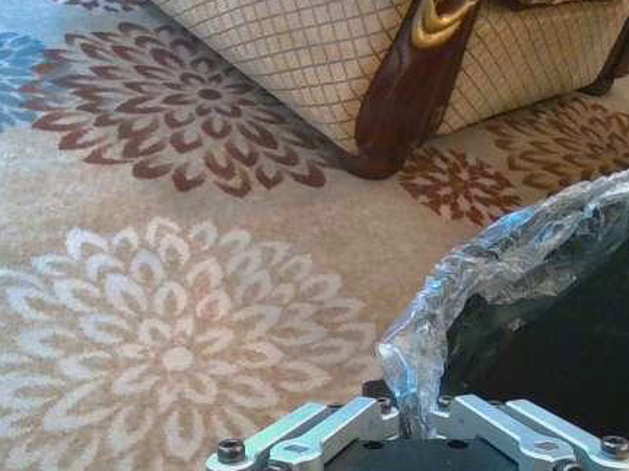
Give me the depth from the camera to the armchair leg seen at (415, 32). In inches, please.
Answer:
about 29.6in
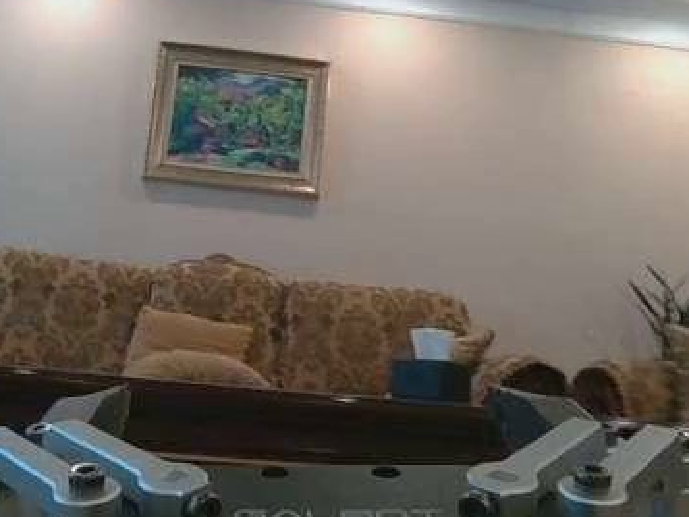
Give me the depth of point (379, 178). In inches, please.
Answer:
about 136.9in
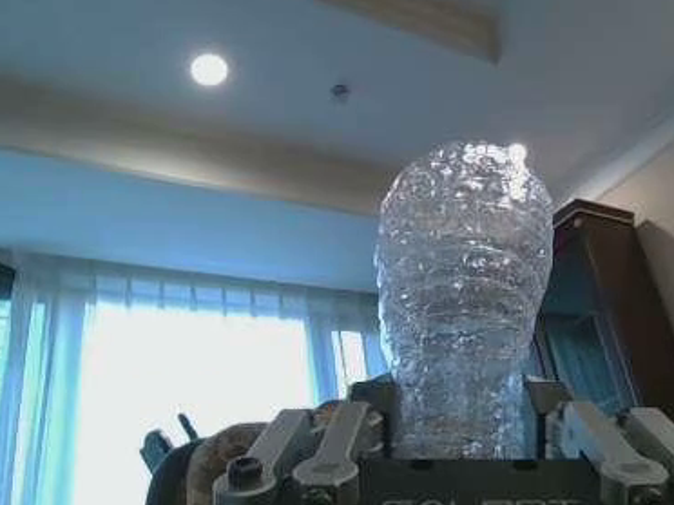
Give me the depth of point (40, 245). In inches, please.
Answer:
about 142.7in
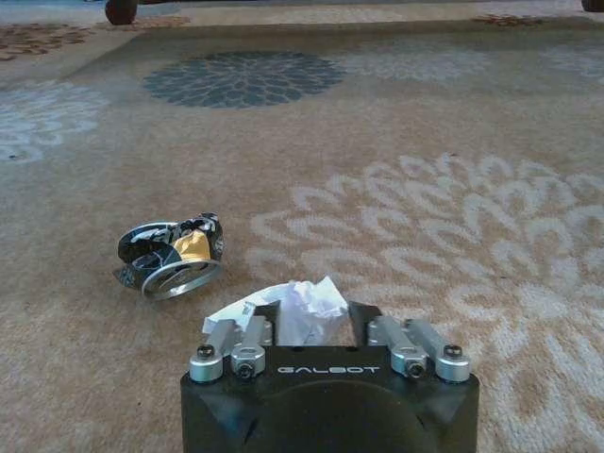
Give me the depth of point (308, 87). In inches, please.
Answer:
about 24.7in
